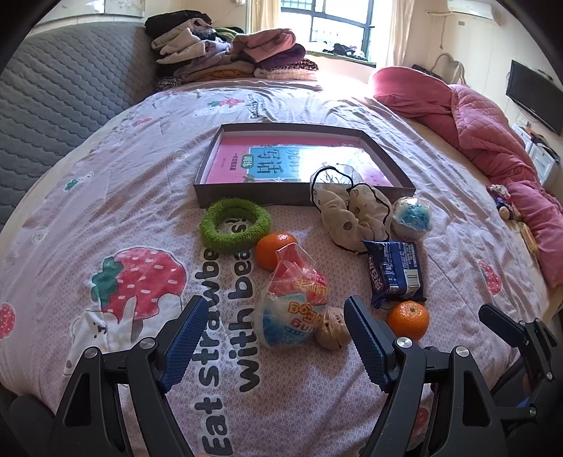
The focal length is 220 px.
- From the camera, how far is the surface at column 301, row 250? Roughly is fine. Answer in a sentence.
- Looking through the camera, the surface at column 301, row 250 is about 6 in away.
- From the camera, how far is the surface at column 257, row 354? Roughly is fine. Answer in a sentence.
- Looking through the camera, the surface at column 257, row 354 is about 6 in away.
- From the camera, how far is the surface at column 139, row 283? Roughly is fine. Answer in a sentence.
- Looking through the camera, the surface at column 139, row 283 is about 7 in away.
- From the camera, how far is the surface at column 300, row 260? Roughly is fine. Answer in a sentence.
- Looking through the camera, the surface at column 300, row 260 is about 6 in away.
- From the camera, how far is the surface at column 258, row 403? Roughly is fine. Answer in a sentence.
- Looking through the camera, the surface at column 258, row 403 is about 5 in away.
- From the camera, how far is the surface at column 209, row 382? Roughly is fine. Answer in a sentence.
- Looking through the camera, the surface at column 209, row 382 is about 5 in away.
